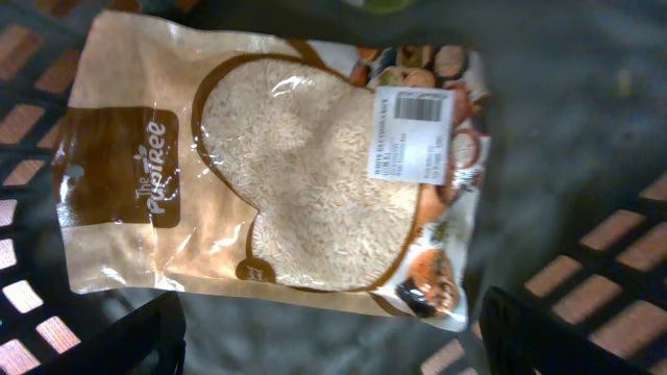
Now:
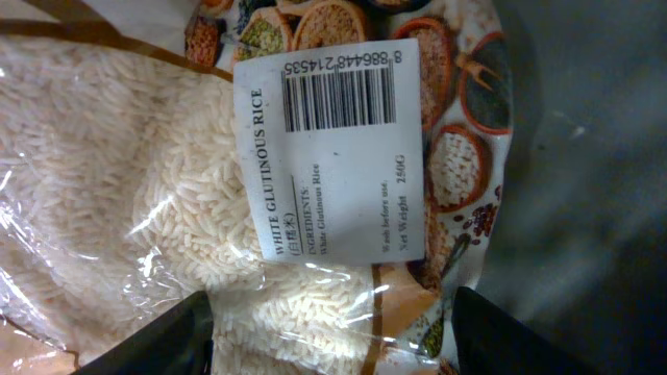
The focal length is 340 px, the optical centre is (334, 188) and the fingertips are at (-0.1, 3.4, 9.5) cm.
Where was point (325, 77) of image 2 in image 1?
[414, 99]
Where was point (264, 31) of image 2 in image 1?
[391, 76]
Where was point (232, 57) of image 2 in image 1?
[375, 84]
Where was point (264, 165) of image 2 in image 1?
[381, 130]
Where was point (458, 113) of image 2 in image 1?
[467, 124]
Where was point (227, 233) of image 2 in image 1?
[358, 159]
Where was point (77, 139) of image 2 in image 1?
[295, 112]
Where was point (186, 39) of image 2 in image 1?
[351, 71]
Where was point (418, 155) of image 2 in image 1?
[447, 137]
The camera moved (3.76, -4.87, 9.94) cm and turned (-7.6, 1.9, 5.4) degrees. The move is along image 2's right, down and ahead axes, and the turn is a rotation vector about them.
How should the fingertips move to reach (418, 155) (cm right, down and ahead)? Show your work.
Same point in image 1: (447, 137)
Lens distortion: small
Without the rotation = (447, 137) rotated by (7.6, -1.9, -5.4) degrees = (430, 80)
Parallax in y = 80 - 155 = -75 px
Pixels from centre = 80 - 188 = -108 px
Depth = (focal length · move down - pixels from centre · move ahead) / parallax = (340 · (-4.87) - (-108) · 9.94) / (-75) = (-1655.8 - (-1073.52)) / (-75) = -582.28 / (-75) = 7.8 cm
Right of the camera = (x - centre x) · depth / focal length = (418 - 334) · 7.8 / 340 = 1.9 cm
Down from the camera = (y - centre y) · depth / focal length = (155 - 188) · 7.8 / 340 = -0.8 cm
Offset = (right, down, depth) - fingertips = (1.9, -0.8, 7.8) - (-0.1, 3.4, 9.5) = (2.0, -4.2, -1.7) cm
If I closed now, would that point be between the fingertips? no
